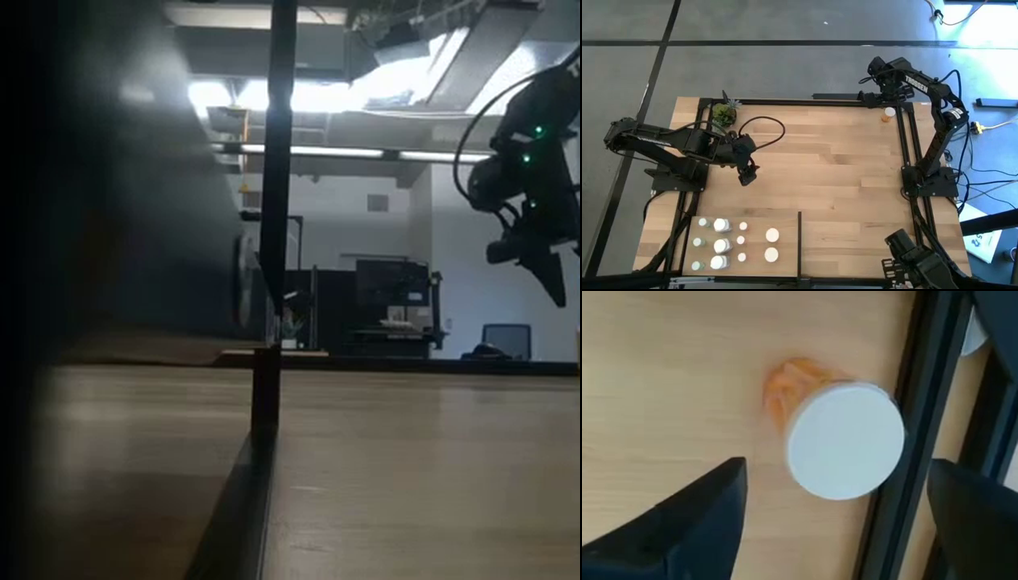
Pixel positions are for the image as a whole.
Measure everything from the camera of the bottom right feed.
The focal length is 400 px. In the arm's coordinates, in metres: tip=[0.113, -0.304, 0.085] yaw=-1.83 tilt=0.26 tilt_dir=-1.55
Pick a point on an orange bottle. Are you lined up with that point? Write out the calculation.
Orange bottle: pixel (839, 432)
Where the gripper would land: (809, 439)
Offset right in the image ≈ 0.011 m
Offset up in the image ≈ 0.002 m
Image right, in the arm's axes = (cos(yaw), sin(yaw)) = (cos(-1.83), sin(-1.83)) = (-0.256, -0.967)
Image up, in the arm's axes = (-sin(yaw), cos(yaw)) = (0.967, -0.256)
Move = offset right × image right + offset up × image up = 0.011 × (-0.256, -0.967) + 0.002 × (0.967, -0.256) = (-0.001, -0.011) m
Target = tip + move = (0.113, -0.304) + (-0.001, -0.011) = (0.112, -0.315) m
Length of the move = √((-0.001)² + (-0.011)²) = 0.011 m
Lined up (within 0.02 m)? 0.011 < 0.02, so yes
